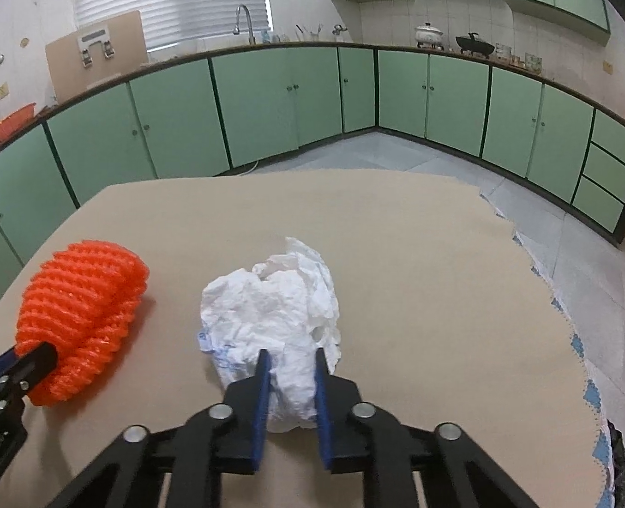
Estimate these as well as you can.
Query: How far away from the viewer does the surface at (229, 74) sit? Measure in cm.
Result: 126.6 cm
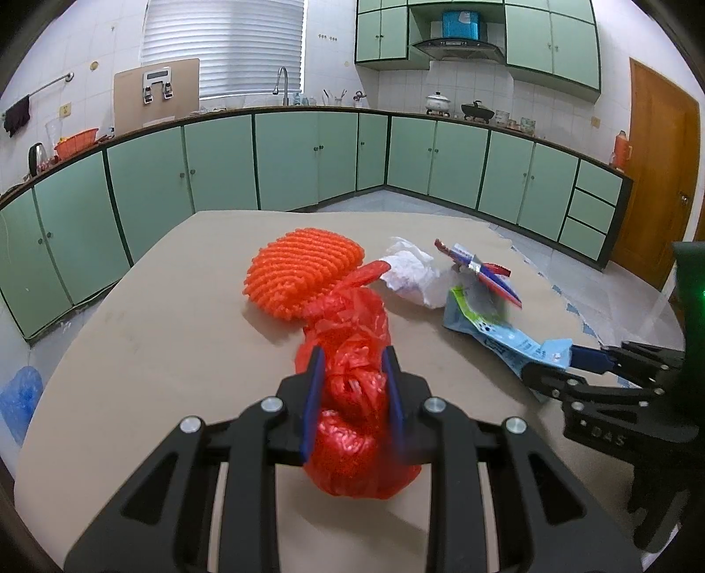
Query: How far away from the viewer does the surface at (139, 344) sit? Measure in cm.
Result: 19.6 cm
